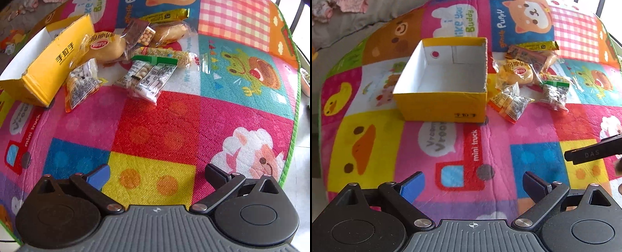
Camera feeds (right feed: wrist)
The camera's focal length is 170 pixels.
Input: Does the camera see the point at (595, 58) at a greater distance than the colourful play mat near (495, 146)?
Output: Yes.
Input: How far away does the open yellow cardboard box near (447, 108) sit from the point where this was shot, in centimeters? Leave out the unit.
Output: 28.9
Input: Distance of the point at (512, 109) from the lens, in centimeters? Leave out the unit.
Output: 31.9
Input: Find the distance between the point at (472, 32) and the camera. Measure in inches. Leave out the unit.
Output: 17.0
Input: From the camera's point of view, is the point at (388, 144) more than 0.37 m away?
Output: No.
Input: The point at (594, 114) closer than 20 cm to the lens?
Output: No.
